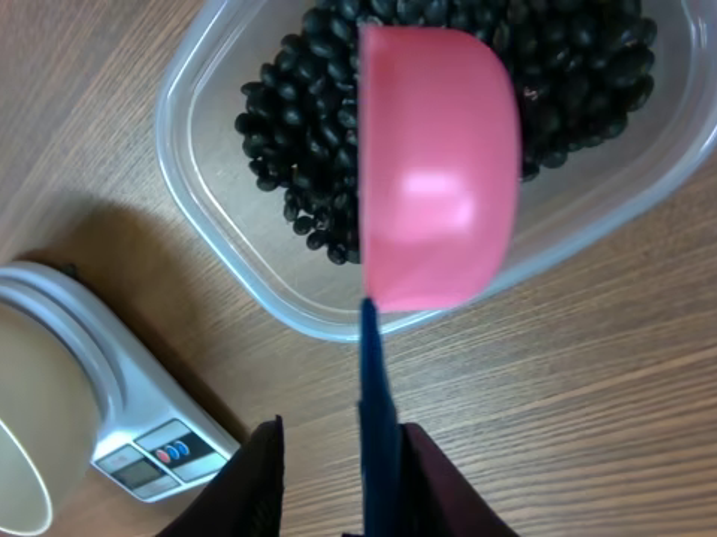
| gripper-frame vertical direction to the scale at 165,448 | down |
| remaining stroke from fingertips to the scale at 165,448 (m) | 0.198 |
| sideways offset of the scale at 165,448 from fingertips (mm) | left by 133 |
